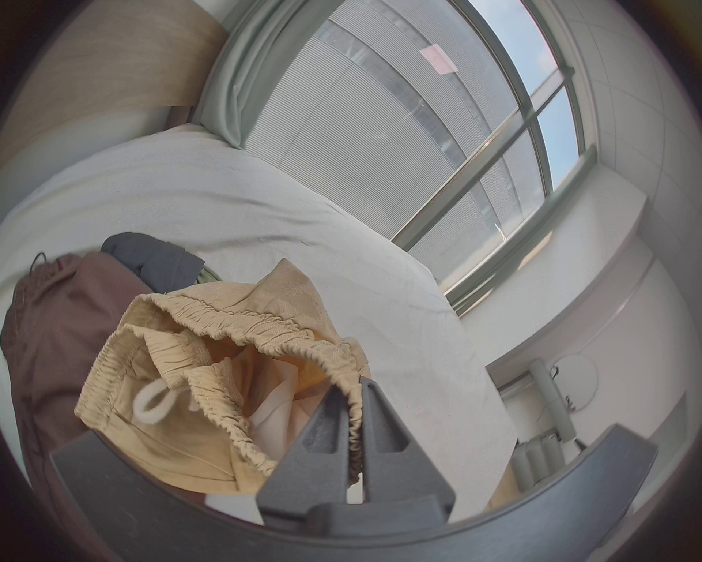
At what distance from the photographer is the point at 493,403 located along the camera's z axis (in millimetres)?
683

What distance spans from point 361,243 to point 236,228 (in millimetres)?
604

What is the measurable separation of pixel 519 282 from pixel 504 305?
0.969ft

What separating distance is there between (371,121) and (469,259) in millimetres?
1585

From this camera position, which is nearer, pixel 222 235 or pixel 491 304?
pixel 222 235

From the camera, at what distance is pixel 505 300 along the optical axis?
166.7cm

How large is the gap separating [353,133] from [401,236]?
2.830 ft

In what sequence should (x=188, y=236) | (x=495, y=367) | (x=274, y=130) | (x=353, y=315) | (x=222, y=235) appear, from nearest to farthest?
(x=188, y=236), (x=222, y=235), (x=353, y=315), (x=274, y=130), (x=495, y=367)

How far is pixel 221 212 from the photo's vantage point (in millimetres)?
379

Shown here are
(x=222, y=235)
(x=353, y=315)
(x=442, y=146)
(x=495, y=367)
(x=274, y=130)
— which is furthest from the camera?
(x=495, y=367)

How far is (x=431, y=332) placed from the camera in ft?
2.41

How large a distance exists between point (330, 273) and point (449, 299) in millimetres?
1846

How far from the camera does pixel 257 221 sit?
453 millimetres

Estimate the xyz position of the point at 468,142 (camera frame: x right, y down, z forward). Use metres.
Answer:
(0.878, -1.032, 1.069)

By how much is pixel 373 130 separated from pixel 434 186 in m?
0.64

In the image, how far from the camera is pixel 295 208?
2.188 feet

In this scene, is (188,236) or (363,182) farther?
(363,182)

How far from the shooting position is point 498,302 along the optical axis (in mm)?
1721

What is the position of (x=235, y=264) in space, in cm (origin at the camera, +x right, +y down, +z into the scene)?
(-21.8, -3.2, 32.6)

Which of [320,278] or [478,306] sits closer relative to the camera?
[320,278]

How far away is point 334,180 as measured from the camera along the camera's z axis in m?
1.12

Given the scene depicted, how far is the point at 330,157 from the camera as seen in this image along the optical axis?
3.359 ft

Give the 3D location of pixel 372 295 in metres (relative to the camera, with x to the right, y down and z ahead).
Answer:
(0.071, 0.046, 0.608)
